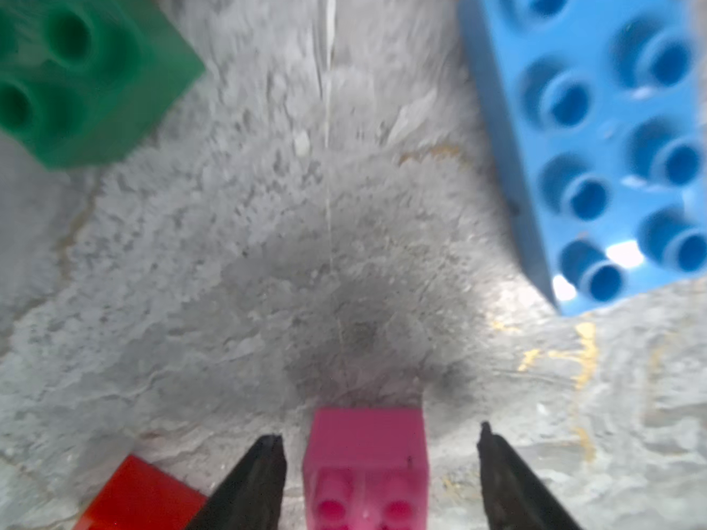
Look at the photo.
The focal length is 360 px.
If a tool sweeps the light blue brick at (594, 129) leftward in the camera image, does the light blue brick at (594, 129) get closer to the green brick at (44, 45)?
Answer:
yes
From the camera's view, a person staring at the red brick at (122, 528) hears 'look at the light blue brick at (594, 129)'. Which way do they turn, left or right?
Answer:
right
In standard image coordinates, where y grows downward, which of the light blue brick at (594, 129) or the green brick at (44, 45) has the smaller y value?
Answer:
the green brick
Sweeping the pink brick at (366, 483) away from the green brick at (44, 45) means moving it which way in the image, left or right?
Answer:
right
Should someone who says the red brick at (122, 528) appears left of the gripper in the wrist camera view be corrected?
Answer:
no
